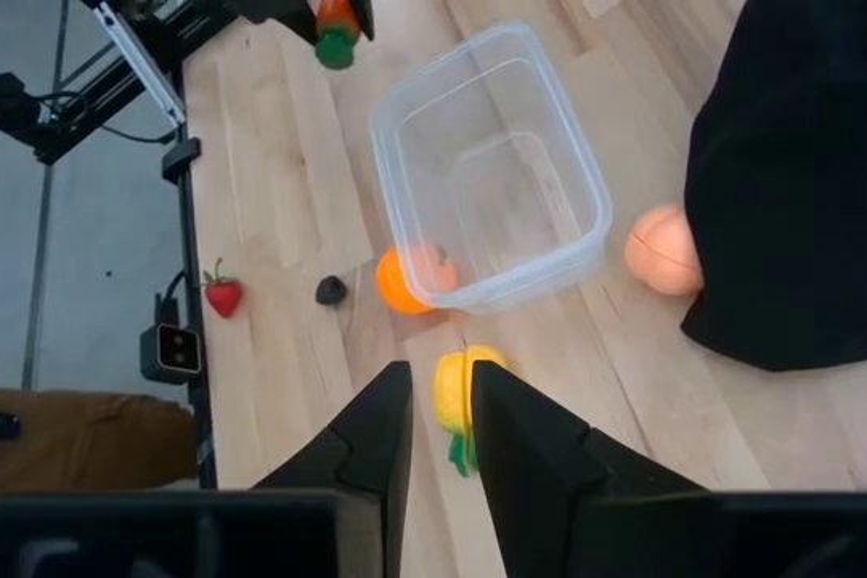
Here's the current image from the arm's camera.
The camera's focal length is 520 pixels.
Q: To get to the strawberry located at (222, 289), which way along the depth axis does the peach-coloured ball move, closer to the camera or farther from it?
A: farther
Q: Can you tell me if the peach-coloured ball is right or left of the strawberry located at (222, 289) in this shot?
A: right
Q: In the picture, is the orange located at (432, 264) further left or further right than the strawberry located at (222, 289)?
A: right
Q: Would a 50 centimetres forward shift leave the gripper's fingertips beyond the orange located at (432, 264)? True or false?
A: true
